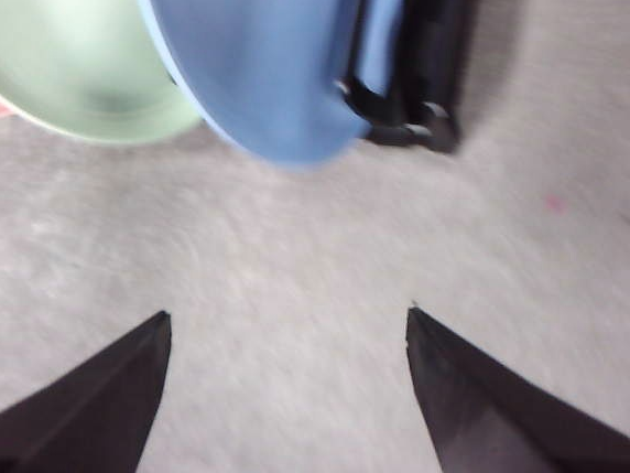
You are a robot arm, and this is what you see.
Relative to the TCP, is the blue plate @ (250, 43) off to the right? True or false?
False.

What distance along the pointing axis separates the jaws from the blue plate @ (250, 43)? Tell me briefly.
Around 151 mm forward.

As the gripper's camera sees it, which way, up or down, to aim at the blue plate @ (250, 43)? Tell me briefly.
Looks like up.

